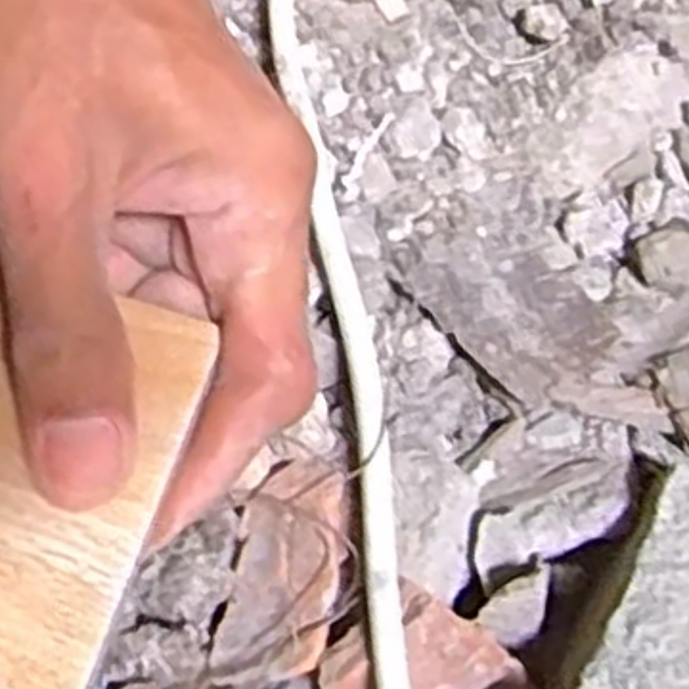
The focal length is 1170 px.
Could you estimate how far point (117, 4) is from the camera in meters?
0.23

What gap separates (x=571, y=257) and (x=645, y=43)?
0.09m

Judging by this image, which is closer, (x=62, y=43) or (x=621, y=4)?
(x=62, y=43)

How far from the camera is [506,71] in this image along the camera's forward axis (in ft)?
1.39

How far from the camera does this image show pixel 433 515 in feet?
1.11

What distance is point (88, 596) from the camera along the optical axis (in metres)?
0.23

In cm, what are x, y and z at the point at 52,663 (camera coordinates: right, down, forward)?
(-5.7, 6.2, 22.9)

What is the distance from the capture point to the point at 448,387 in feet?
1.23

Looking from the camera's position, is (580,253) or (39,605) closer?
(39,605)

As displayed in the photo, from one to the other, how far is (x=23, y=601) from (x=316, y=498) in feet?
0.38

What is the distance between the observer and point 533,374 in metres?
0.37

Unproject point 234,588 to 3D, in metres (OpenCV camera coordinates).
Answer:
(-0.031, 0.069, 0.336)

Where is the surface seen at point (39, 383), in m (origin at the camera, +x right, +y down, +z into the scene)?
(-0.062, 0.008, 0.236)

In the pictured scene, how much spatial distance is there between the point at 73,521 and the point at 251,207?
0.245ft

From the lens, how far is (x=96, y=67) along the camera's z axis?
0.752 feet

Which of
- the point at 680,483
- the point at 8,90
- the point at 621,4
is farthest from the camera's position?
the point at 621,4

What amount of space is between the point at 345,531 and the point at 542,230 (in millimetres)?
129

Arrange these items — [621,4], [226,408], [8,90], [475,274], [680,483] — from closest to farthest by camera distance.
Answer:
[8,90] → [226,408] → [680,483] → [475,274] → [621,4]

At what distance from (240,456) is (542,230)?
0.18m

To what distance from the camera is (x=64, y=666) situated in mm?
229

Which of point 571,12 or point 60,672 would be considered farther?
point 571,12

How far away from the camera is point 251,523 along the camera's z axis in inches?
13.32

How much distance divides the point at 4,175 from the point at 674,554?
20.9 centimetres
